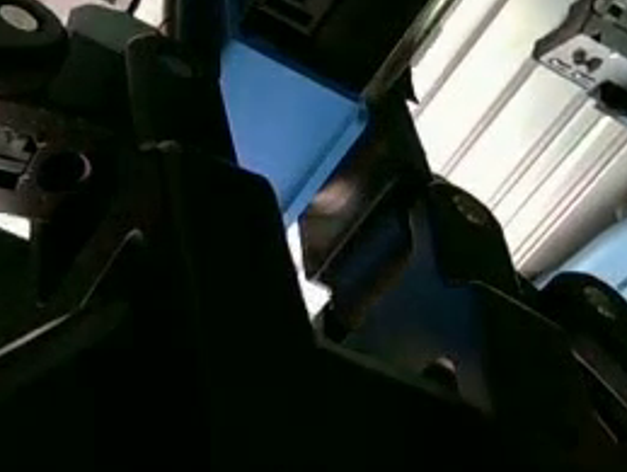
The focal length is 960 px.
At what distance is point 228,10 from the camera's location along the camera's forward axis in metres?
0.14

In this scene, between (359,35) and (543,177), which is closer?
(359,35)

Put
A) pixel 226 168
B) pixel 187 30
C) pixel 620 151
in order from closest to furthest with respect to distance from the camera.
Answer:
pixel 226 168 → pixel 187 30 → pixel 620 151

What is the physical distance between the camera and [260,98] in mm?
136

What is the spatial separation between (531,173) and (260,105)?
1.593 ft

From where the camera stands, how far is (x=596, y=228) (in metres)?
0.63

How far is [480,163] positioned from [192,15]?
1.560 ft

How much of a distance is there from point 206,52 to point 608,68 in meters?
0.32

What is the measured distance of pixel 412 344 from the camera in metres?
0.11

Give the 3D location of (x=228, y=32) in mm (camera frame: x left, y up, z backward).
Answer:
(12, 29, -134)

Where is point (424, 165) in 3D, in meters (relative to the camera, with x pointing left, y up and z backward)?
(-0.015, 0.010, -0.135)

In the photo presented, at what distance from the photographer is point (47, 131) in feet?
0.34

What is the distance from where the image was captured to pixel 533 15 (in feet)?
1.76

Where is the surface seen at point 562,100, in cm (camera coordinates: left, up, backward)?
(-14.4, 8.0, -57.2)

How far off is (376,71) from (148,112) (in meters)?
0.05

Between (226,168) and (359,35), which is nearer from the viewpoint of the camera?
(226,168)

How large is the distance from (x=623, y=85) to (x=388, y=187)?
31.4cm

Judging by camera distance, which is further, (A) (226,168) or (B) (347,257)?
(B) (347,257)

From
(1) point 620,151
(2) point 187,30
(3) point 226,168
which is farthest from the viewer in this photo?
(1) point 620,151

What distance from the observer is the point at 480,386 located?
0.10 meters

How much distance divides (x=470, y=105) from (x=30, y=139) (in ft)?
1.58

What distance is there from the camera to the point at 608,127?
1.919 ft

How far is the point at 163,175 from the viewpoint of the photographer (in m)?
0.09
